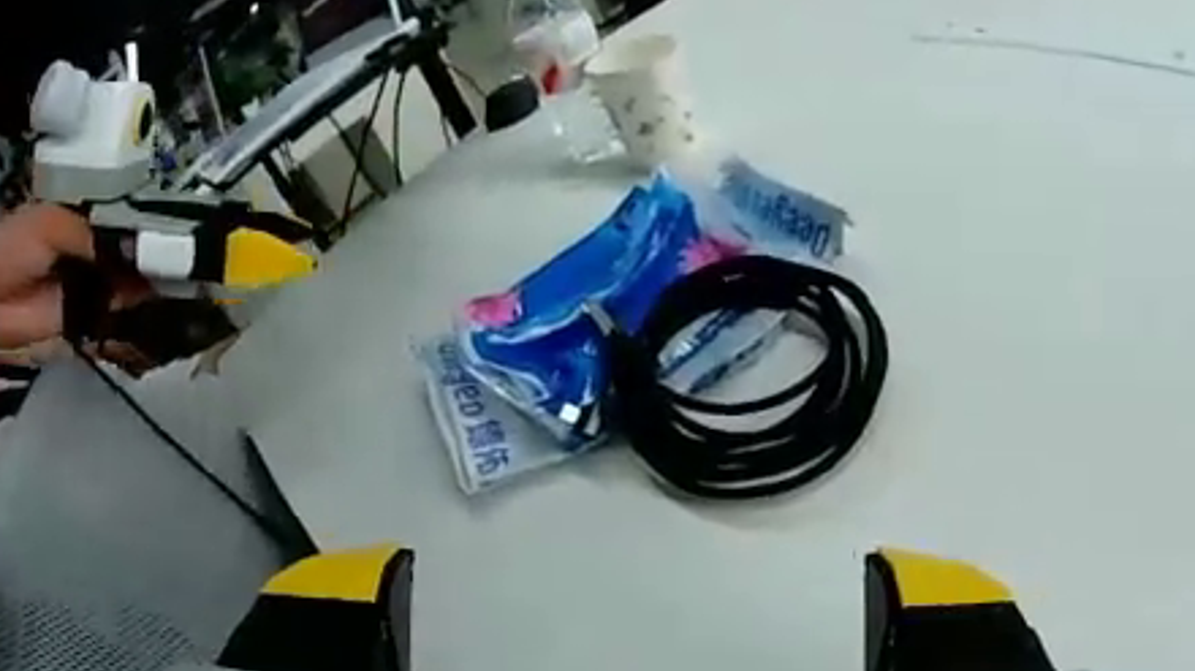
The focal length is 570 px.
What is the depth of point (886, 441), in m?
0.187
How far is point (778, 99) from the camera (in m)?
0.425
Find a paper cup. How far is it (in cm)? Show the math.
Position in the image: (634, 77)
Edges: (606, 108), (685, 90)
Span in pixels = √((685 − 606)² + (108 − 90)²) = 81 px
True span ≈ 5.3 cm
Distance = focal length × true span ÷ span in pixels = 570 × 5.3 ÷ 81 = 37.3 cm
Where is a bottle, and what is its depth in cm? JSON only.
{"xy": [555, 36], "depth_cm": 37.8}
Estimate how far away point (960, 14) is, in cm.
45.7
